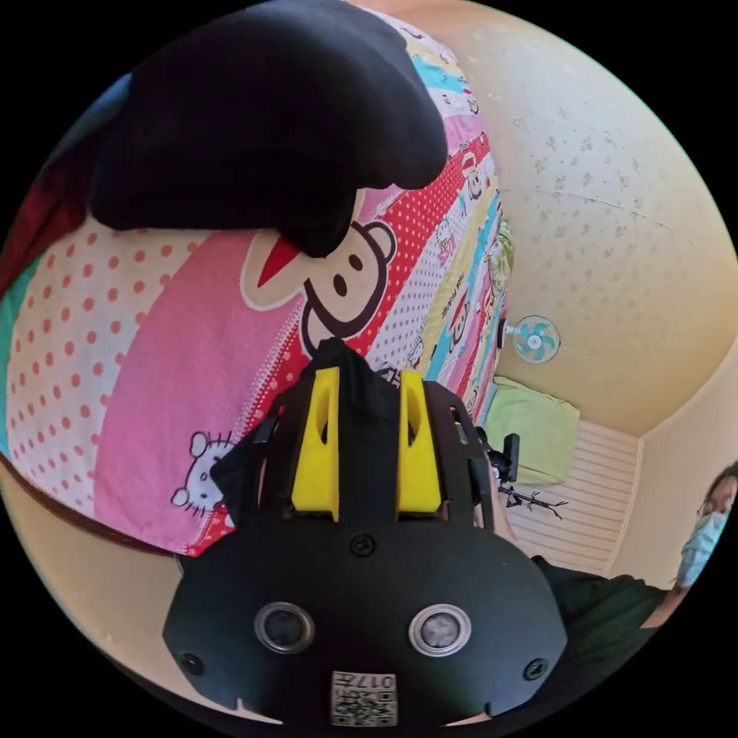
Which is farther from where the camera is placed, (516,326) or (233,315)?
(516,326)

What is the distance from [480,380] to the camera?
109.4 cm

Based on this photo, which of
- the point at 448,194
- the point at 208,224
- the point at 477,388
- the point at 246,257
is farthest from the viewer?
the point at 477,388

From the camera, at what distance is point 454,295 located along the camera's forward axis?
0.492 metres

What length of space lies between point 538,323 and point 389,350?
1389 millimetres

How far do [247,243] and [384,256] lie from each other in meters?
0.176

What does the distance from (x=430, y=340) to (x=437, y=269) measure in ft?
0.479

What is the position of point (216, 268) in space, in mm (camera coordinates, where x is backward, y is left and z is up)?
(-121, 113, 78)

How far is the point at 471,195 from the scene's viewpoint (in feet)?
1.566

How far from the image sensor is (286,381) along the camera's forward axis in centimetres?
19.3

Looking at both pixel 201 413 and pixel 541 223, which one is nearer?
pixel 201 413

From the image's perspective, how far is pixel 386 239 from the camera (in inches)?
9.88

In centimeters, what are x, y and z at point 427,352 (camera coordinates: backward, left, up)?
(-44.1, -11.3, 4.9)

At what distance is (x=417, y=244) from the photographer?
30.8 cm

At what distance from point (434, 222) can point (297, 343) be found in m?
0.351

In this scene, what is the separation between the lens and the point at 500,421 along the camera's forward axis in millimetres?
1912

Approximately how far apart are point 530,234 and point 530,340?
26.64 inches

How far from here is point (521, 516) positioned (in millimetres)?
1648

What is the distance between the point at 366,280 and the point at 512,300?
1564 millimetres

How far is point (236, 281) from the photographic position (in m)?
0.136

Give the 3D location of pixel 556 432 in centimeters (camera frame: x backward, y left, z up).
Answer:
(-166.3, -183.1, -56.0)

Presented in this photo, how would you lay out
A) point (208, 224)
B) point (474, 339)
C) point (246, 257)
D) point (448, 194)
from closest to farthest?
1. point (208, 224)
2. point (246, 257)
3. point (448, 194)
4. point (474, 339)

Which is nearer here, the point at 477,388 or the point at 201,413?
the point at 201,413
